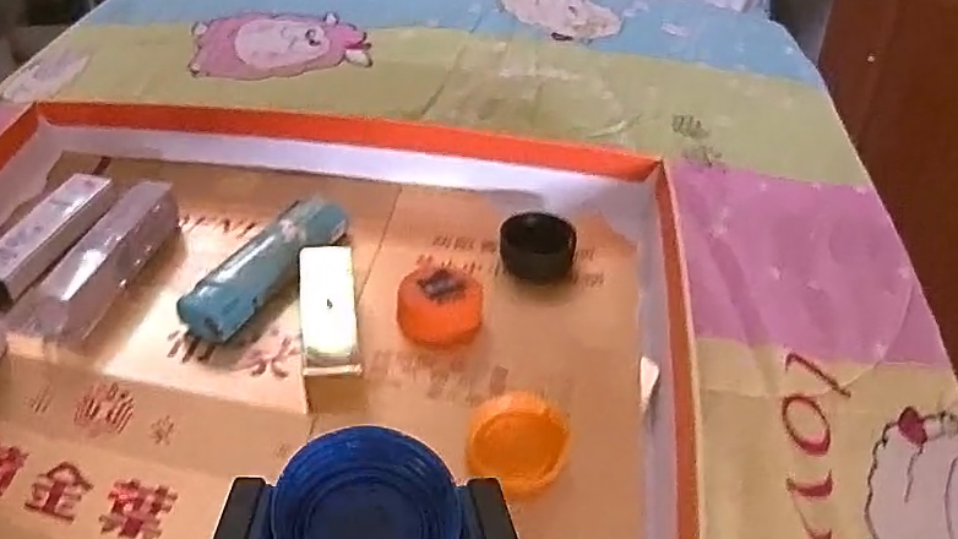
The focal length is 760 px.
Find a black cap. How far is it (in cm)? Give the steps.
Position in the image: (539, 243)
Edges: (500, 247), (575, 247)
Apparent size = 575 - 500 = 75 px
True size: about 2.9 cm
Distance from the camera = focal length * true size / apparent size = 760 * 2.9 / 75 = 29.4 cm
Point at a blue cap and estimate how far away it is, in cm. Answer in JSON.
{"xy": [362, 507], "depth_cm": 11.7}
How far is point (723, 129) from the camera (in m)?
0.38
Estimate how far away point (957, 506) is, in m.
0.20
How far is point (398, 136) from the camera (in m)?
0.31
